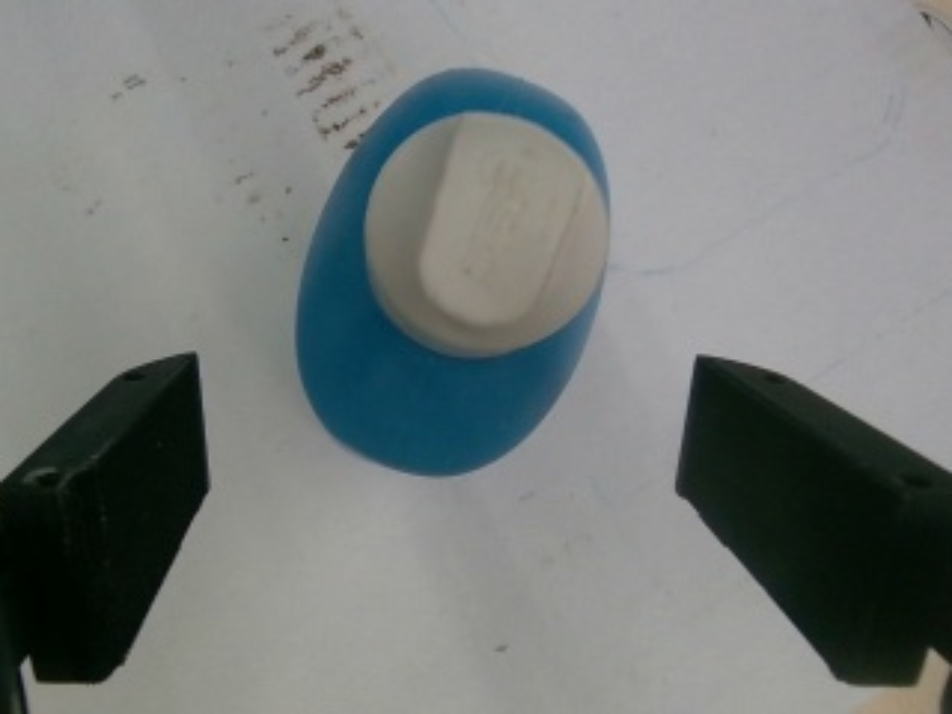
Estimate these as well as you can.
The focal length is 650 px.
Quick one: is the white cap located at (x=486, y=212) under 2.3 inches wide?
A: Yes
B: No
A
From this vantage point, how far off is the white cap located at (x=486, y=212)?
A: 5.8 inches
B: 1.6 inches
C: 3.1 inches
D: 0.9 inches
C
